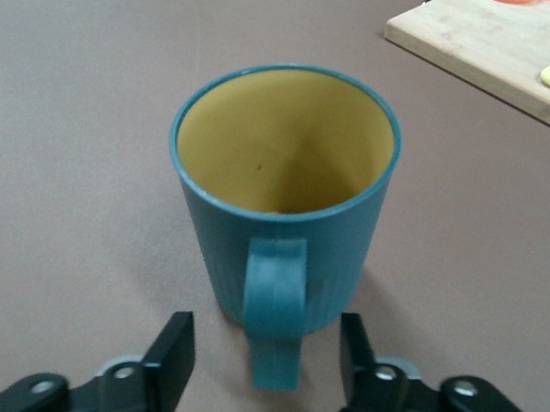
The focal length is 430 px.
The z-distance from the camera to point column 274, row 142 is 19.9 centimeters.
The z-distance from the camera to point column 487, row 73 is 31.5 centimeters.
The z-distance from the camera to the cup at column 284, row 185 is 22.0 centimeters.
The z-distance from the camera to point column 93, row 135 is 29.5 centimeters.
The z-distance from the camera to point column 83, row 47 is 36.8 centimeters.
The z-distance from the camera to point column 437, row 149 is 28.1 centimeters.
